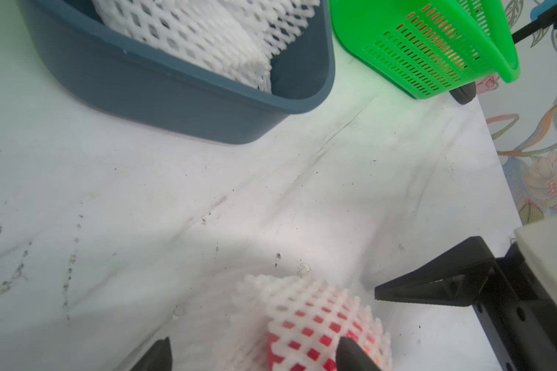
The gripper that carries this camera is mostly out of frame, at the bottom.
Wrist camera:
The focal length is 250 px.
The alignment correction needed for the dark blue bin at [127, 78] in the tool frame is 5 cm left and 9 cm up.
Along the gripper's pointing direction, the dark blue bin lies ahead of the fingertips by 5 cm.
